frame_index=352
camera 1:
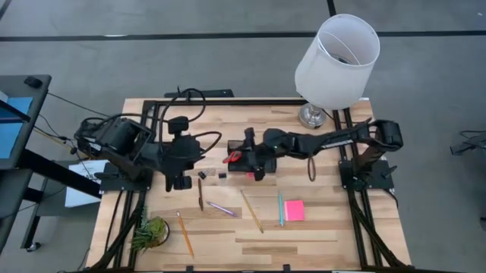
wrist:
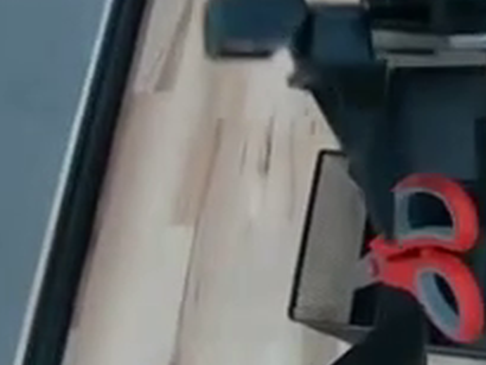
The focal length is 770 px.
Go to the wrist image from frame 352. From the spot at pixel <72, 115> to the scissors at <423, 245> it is 1670 mm.
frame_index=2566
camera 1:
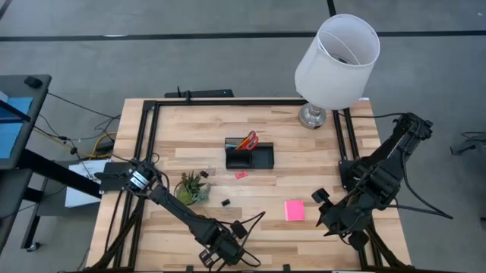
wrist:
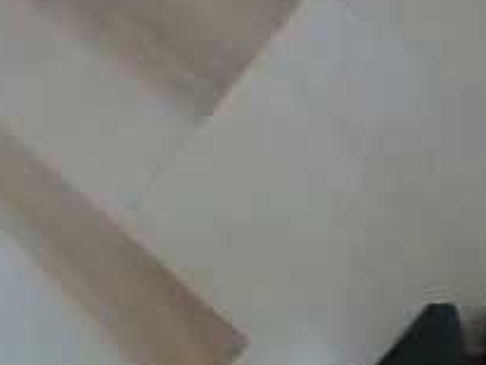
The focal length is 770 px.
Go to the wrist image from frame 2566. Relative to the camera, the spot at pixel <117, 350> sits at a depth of 112 mm.
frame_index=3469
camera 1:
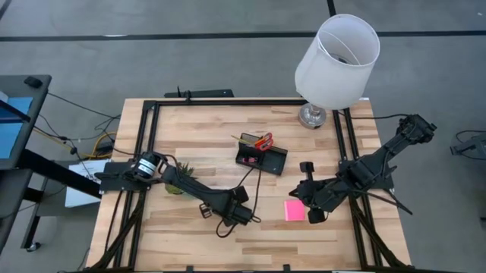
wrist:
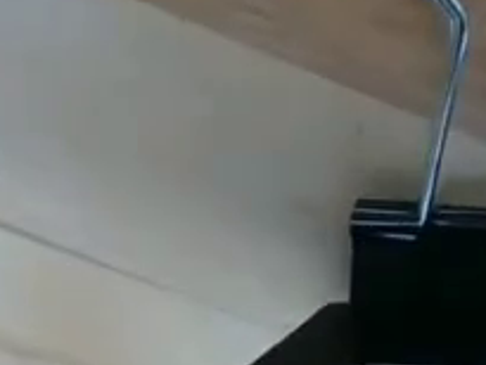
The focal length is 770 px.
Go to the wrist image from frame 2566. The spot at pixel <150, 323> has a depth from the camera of 110 mm.
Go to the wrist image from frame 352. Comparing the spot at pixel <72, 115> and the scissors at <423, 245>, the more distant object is the spot at pixel <72, 115>.
